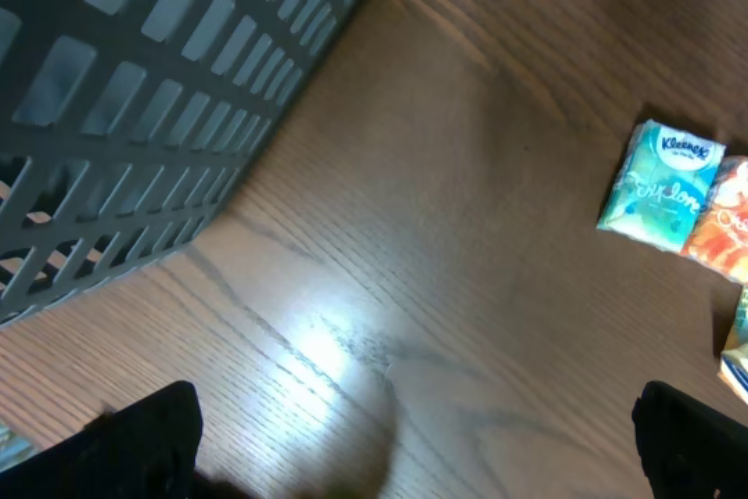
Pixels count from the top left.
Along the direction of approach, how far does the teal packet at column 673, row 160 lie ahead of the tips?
20.7 cm.
